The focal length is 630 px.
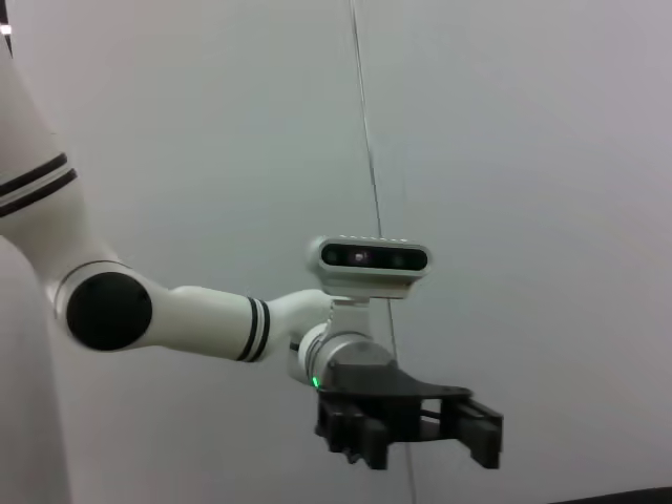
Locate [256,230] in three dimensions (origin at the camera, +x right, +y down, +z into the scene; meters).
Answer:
(-0.100, -0.027, 0.735)

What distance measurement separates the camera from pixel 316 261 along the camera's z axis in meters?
0.480

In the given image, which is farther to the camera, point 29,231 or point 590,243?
point 590,243

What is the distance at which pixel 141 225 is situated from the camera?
0.730 m

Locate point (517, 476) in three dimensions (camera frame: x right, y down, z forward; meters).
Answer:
(0.206, 0.264, 0.759)

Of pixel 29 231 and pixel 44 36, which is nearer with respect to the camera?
pixel 29 231

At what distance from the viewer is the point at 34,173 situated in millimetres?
430

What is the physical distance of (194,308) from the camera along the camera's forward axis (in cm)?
50.5

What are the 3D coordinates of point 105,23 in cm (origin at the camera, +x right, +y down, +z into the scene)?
(-26.8, -25.9, 72.4)

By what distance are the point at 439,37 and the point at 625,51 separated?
222 millimetres

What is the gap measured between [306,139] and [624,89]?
14.96 inches

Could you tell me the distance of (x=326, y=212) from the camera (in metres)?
0.738

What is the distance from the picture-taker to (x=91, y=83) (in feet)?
2.378

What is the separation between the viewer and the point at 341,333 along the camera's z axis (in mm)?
512

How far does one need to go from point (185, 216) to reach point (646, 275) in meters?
0.547

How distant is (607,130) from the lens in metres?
0.757

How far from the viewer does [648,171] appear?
761 millimetres

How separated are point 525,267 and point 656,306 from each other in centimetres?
16.5

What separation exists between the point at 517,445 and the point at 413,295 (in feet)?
0.711

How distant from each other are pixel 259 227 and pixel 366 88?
20.3cm

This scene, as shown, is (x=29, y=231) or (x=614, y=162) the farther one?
(x=614, y=162)
